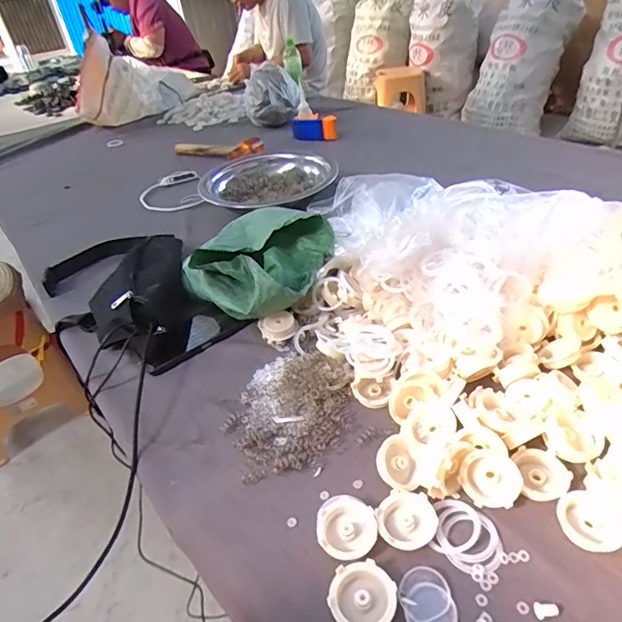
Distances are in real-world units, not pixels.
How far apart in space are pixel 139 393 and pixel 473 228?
51.6cm

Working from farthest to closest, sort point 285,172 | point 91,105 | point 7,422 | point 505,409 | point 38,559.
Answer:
point 91,105
point 7,422
point 38,559
point 285,172
point 505,409

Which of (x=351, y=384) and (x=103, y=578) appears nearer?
(x=351, y=384)

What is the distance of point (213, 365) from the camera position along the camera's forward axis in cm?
68.0

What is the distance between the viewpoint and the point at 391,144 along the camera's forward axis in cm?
135.0

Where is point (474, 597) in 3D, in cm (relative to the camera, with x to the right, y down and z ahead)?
(13.6, 23.9, 39.2)

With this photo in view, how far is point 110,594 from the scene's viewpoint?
1.11m

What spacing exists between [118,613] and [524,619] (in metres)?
1.04

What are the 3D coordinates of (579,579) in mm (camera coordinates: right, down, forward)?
(226, 227, 396)

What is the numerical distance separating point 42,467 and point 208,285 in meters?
1.13

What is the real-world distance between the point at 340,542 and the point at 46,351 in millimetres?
1300

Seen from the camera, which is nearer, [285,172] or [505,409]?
[505,409]

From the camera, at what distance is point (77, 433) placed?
1.58m

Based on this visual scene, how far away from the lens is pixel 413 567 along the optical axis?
41.4 cm

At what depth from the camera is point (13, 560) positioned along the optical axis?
123.3cm

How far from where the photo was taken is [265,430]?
55.8 centimetres

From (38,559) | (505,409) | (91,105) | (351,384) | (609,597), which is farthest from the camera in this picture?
(91,105)

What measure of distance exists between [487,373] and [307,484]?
0.820 ft

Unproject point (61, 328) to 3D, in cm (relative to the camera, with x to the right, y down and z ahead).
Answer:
(-42.0, 3.0, 79.0)

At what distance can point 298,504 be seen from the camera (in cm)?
47.4

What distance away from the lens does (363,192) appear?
2.693 ft

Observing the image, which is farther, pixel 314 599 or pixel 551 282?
pixel 551 282

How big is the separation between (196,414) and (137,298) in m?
0.21
